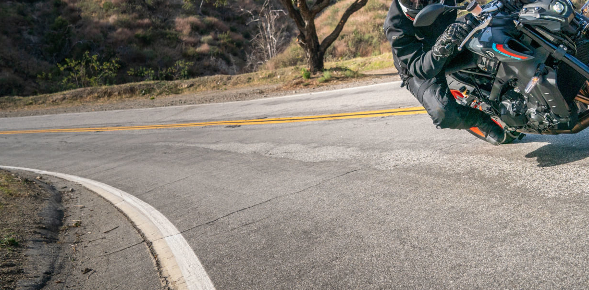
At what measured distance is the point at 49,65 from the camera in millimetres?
36644

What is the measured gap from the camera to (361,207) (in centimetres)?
463

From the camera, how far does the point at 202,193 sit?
681 cm

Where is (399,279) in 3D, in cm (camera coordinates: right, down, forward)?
(70, 89, 314)

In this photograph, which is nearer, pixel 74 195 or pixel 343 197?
pixel 343 197

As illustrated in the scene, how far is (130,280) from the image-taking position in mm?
4433

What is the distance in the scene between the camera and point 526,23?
380 cm

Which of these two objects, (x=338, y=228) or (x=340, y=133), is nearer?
(x=338, y=228)

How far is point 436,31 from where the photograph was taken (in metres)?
4.98

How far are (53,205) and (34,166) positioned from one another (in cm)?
479

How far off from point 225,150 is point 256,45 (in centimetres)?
2983

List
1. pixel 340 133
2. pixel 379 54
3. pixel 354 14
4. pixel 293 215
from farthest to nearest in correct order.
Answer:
pixel 354 14
pixel 379 54
pixel 340 133
pixel 293 215

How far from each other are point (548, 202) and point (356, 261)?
1597mm

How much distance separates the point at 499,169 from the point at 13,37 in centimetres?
4243

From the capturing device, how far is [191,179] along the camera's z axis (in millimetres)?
7748

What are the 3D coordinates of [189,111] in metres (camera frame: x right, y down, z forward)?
(-3.43, -1.14, 16.29)

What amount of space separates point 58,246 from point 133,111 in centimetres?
1340

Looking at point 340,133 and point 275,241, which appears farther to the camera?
point 340,133

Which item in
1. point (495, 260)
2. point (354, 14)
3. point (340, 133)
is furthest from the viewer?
point (354, 14)

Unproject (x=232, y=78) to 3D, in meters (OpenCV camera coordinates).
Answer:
(-2.70, -2.99, 21.70)

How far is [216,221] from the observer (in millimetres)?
5432

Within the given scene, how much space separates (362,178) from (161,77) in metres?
30.1

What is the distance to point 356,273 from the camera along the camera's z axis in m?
3.40
